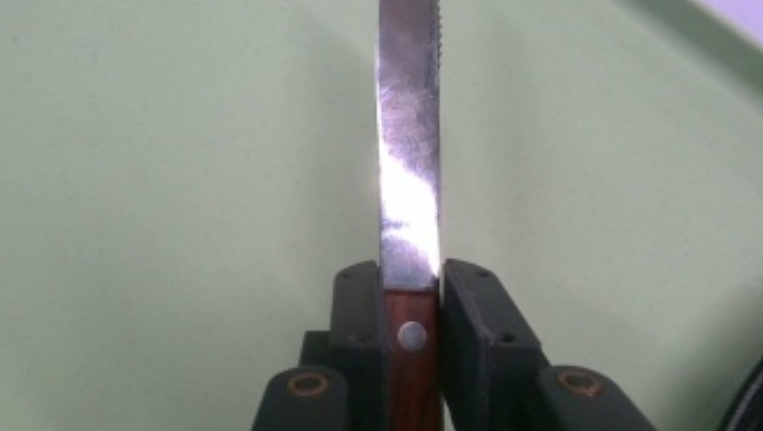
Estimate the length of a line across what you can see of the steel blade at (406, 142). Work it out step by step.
Actual size ≈ 1.1 cm
Edge pixels: (380, 142), (438, 142)
Size in the image = 438 - 380 = 58 px
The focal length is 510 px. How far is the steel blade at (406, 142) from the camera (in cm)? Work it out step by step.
Distance = focal length * actual size / size in the image = 510 * 1.1 / 58 = 9.7 cm
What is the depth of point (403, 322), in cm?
9.3
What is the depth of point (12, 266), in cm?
17.0
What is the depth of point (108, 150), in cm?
18.0
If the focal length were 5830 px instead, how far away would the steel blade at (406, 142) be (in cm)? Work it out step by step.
Distance = focal length * actual size / size in the image = 5830 * 1.1 / 58 = 110.6 cm
